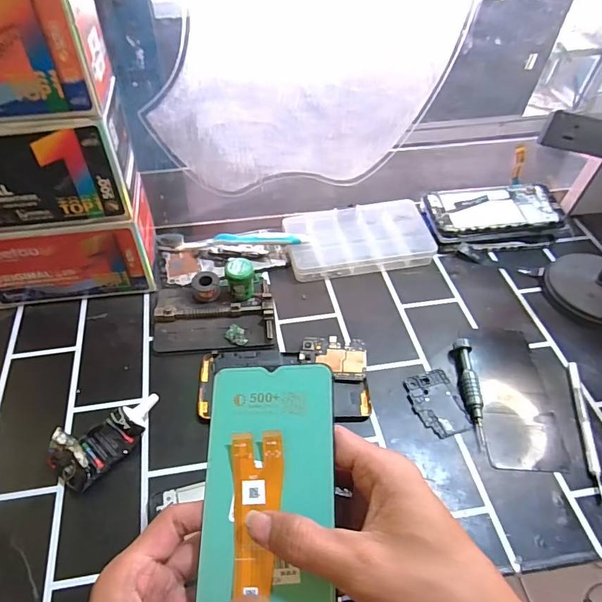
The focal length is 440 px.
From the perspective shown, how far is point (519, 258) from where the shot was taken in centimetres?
56.4

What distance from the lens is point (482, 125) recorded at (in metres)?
0.58

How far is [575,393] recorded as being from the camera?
1.412 ft

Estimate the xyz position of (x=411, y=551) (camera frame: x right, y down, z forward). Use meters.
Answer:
(0.047, 0.107, 0.177)

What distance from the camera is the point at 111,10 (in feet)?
1.34

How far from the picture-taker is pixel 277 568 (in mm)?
202

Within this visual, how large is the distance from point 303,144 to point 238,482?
0.41 m

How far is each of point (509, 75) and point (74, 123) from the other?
453 millimetres

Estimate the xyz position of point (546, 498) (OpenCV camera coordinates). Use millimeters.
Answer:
(204, 167, 360)

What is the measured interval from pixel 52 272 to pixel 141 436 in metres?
0.21

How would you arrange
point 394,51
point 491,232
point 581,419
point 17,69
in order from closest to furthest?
point 17,69 → point 581,419 → point 394,51 → point 491,232

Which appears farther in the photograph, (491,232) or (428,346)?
(491,232)

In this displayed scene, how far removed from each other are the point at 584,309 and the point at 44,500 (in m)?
0.56

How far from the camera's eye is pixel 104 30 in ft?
1.37

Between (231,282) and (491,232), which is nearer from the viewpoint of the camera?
(231,282)

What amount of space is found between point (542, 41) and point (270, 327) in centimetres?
40.4

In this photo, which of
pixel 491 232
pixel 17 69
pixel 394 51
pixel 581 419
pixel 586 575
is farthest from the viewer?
pixel 586 575

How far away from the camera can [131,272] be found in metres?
0.47

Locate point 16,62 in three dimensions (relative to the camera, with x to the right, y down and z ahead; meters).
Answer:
(-0.212, -0.174, 0.331)

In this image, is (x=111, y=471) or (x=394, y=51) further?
(x=394, y=51)

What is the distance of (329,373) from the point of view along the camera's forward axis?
0.24 meters

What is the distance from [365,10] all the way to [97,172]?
298 mm

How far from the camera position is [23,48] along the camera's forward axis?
0.33m
